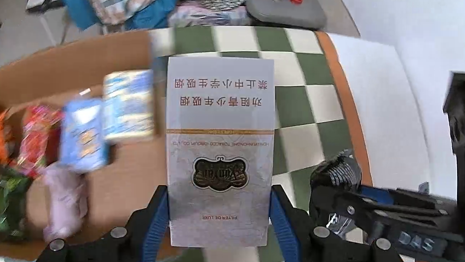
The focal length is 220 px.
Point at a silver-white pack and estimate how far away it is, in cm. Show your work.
Location: (219, 139)
Edges: (166, 151), (273, 154)
Size in the image = sqrt((273 - 166)^2 + (154 - 151)^2) = 107 px
True size ≈ 6.2 cm
Distance = focal length * true size / size in the image = 220 * 6.2 / 107 = 12.7 cm
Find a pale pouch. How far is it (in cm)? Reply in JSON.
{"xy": [64, 200], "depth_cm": 23.5}
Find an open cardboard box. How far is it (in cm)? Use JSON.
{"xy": [130, 175], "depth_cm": 29.9}
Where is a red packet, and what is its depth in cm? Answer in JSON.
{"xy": [37, 135], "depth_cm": 25.2}
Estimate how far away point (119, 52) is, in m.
0.26
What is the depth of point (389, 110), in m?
0.46
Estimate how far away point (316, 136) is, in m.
0.39
